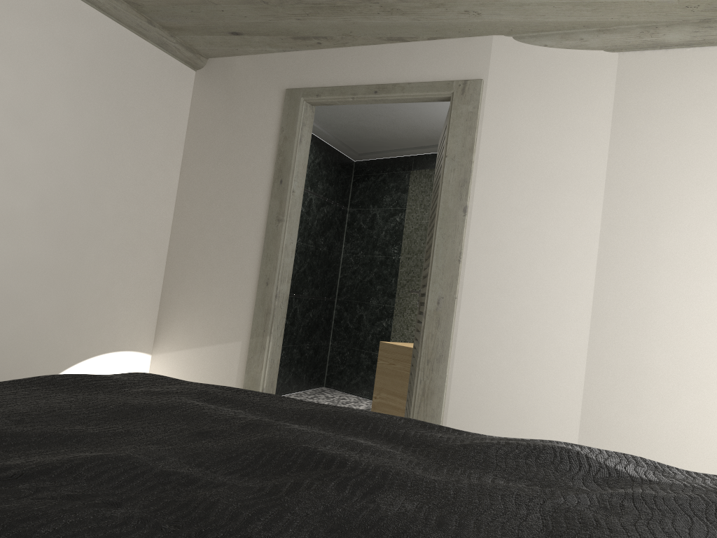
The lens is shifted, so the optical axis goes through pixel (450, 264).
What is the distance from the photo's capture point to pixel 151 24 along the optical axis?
13.4 feet

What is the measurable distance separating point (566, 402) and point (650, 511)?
7.23ft

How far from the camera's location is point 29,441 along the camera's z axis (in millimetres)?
1145

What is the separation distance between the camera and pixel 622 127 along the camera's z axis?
3.42m

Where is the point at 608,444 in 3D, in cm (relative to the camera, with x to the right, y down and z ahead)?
(84, 96, 326)

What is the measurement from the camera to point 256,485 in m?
1.07

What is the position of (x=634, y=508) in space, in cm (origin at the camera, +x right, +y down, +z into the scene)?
(36, 48, 121)

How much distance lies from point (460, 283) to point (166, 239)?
7.91 ft

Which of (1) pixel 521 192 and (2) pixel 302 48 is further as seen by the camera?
(2) pixel 302 48

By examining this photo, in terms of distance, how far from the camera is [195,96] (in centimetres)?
467

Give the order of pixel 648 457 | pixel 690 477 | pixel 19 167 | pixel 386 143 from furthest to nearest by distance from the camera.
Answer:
pixel 386 143
pixel 19 167
pixel 648 457
pixel 690 477

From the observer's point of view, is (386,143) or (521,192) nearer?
(521,192)

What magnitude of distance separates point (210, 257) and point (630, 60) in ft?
10.2

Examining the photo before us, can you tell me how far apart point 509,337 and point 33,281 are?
2.77 meters

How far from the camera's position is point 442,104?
5.16m

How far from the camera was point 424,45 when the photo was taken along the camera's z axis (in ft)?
12.7

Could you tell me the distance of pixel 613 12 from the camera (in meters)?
3.25

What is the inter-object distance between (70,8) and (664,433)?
4.13 m

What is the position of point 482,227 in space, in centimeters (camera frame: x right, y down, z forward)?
(19, -22, 358)

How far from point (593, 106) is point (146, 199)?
312cm

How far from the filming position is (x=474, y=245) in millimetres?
3580

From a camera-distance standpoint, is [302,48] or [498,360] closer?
[498,360]

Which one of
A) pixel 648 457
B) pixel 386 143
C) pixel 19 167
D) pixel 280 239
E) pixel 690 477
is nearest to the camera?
pixel 690 477
